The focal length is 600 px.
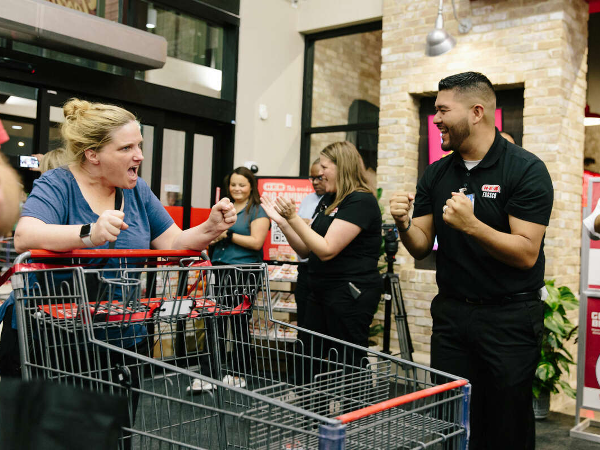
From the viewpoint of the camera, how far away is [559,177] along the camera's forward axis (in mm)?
4675

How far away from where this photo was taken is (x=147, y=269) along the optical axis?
1.34 meters

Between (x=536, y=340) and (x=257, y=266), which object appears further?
(x=536, y=340)

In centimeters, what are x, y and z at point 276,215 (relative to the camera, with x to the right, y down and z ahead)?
(-11, -5, 291)

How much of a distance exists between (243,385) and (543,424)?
3.06 metres

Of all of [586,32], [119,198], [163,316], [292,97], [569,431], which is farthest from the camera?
[292,97]

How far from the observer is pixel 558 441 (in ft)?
11.8

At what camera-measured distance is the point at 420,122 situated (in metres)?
5.69

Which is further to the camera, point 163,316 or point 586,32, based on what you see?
point 586,32

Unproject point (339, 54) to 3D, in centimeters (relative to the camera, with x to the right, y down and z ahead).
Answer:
(45, -192, 678)

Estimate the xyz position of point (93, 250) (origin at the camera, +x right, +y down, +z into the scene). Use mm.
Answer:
(-531, 64, 1550)

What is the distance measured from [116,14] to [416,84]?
273cm

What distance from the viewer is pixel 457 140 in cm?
210

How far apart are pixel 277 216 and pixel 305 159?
3982 mm

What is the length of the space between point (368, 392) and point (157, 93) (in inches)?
176

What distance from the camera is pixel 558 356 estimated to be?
13.2ft

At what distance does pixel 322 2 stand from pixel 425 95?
190cm

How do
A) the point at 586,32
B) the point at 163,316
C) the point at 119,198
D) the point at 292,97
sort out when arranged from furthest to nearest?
1. the point at 292,97
2. the point at 586,32
3. the point at 119,198
4. the point at 163,316

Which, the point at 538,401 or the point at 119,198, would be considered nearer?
the point at 119,198

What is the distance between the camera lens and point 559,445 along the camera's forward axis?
3509 millimetres

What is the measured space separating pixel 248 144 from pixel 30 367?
16.5ft

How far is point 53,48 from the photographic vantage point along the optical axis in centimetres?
439

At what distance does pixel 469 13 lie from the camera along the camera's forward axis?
5213 mm
